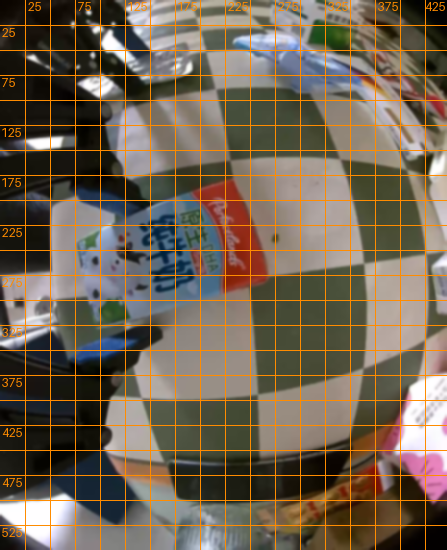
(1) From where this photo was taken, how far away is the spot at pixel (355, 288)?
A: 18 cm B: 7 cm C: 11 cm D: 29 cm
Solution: C
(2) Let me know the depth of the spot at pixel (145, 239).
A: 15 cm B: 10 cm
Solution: B
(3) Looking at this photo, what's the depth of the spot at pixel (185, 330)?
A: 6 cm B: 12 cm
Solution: B
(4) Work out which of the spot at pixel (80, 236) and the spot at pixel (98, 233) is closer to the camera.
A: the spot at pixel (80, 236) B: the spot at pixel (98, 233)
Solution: B
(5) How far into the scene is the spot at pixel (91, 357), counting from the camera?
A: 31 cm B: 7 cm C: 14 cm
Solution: B
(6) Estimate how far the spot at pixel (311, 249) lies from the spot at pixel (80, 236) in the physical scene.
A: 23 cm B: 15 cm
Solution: B
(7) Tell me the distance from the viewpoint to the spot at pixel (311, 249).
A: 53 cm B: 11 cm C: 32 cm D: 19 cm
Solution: B
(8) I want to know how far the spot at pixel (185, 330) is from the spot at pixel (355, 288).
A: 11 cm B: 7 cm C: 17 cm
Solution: A
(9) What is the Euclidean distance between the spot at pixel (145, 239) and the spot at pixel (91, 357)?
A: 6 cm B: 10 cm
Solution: A
